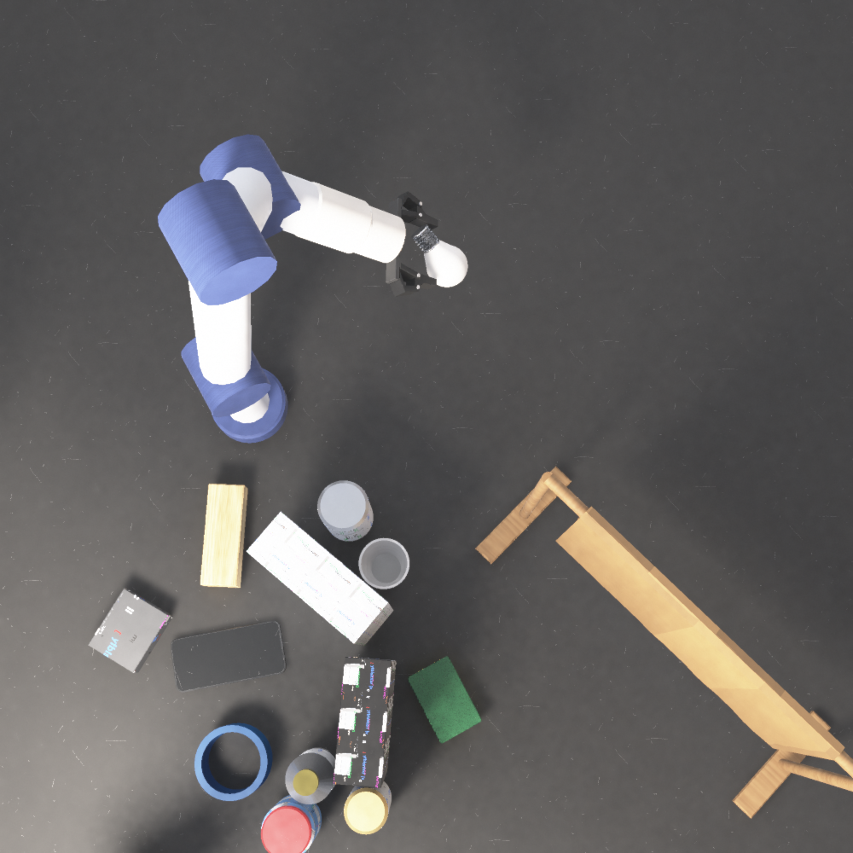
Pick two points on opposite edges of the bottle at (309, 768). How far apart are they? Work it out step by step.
Real size ≈ 6.4 cm
Opposite edges: (309, 749), (311, 804)
Size in the image = √((311 - 309)² + (804 - 749)²) = 55 px
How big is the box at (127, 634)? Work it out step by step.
Real size ≈ 8.9 cm
Opposite edges: (112, 660), (148, 601)
Size in the image = √((148 - 112)² + (660 - 601)²) = 69 px
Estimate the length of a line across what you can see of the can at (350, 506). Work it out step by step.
Real size ≈ 6.4 cm
Opposite edges: (325, 524), (367, 496)
Size in the image = √((367 - 325)² + (524 - 496)²) = 50 px
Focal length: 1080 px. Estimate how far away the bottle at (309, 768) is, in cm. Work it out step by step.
Depth = focal length × real size / size in the image = 1080 × 6.4 / 55 = 125.7 cm
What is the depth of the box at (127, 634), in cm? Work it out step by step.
Depth = focal length × real size / size in the image = 1080 × 8.9 / 69 = 139.3 cm
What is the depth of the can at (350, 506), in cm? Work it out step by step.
Depth = focal length × real size / size in the image = 1080 × 6.4 / 50 = 138.2 cm
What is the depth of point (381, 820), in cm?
128.8
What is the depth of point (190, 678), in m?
1.445
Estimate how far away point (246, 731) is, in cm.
139.2
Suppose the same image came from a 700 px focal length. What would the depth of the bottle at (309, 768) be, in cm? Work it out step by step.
Depth = focal length × real size / size in the image = 700 × 6.4 / 55 = 81.5 cm
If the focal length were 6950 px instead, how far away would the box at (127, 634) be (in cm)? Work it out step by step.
Depth = focal length × real size / size in the image = 6950 × 8.9 / 69 = 896.4 cm
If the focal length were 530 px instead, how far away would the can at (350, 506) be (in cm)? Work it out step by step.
Depth = focal length × real size / size in the image = 530 × 6.4 / 50 = 67.8 cm
